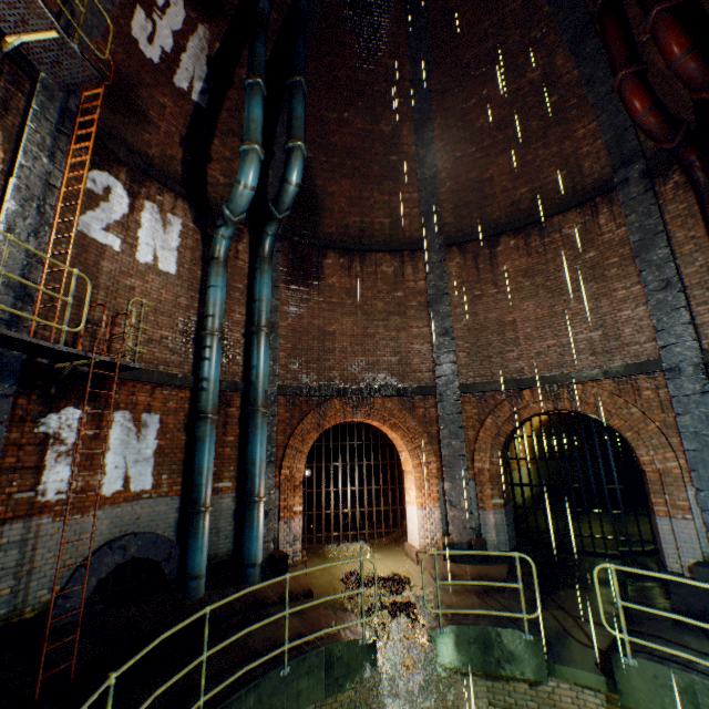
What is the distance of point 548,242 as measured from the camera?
10.5 metres

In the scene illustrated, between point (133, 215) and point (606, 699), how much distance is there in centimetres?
1282

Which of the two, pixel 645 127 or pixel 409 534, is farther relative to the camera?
pixel 409 534

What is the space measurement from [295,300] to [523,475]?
12.8 meters

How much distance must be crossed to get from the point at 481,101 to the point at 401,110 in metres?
2.58

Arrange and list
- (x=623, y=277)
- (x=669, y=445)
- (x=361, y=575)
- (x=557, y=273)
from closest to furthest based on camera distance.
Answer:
(x=361, y=575)
(x=669, y=445)
(x=623, y=277)
(x=557, y=273)

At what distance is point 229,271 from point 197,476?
548 cm

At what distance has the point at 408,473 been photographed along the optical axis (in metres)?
10.8

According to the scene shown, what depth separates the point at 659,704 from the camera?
5.03 m

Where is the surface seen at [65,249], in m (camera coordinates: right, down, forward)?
(-5.47, -1.98, 6.72)

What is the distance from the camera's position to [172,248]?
29.1ft

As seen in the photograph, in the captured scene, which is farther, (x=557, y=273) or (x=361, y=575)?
(x=557, y=273)

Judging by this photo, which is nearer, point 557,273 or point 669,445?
point 669,445

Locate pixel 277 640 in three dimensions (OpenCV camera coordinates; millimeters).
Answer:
(-1310, 4872, 6031)

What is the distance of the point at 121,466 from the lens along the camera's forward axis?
7.11 m

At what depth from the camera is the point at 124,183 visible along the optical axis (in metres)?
8.05

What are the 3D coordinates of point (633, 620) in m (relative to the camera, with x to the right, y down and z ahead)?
(5.12, 4.89, 6.51)

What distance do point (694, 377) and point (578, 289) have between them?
131 inches

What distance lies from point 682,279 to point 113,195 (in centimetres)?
1290

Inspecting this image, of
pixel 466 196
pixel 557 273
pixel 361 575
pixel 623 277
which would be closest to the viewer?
pixel 361 575

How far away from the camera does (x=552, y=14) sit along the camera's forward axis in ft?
32.0

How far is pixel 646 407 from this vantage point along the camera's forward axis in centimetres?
834

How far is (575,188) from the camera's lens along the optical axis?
10.2 meters
